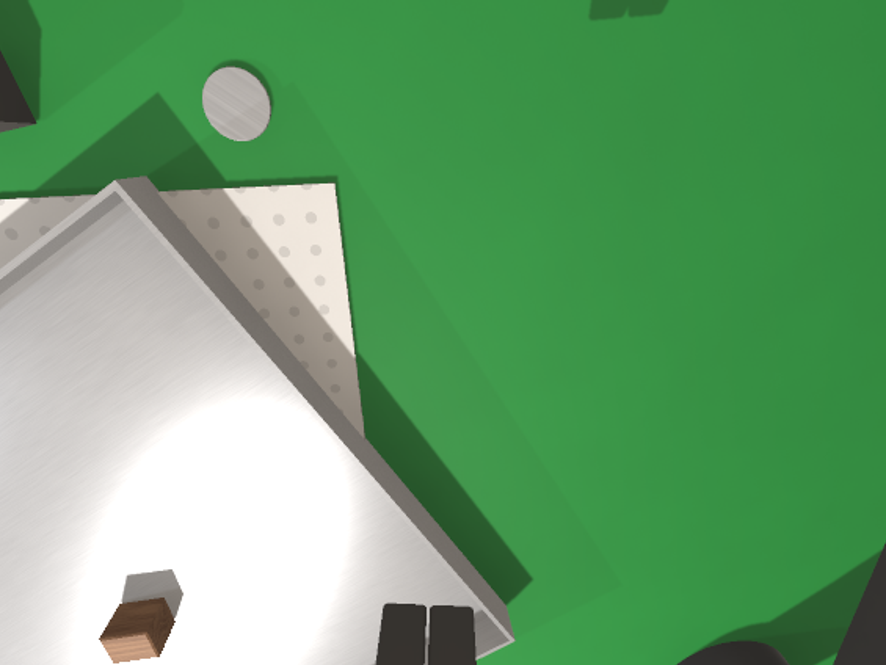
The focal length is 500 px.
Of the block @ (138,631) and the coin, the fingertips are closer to the coin.
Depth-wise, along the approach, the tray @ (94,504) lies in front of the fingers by 3.8 inches.
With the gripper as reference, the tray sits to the left.
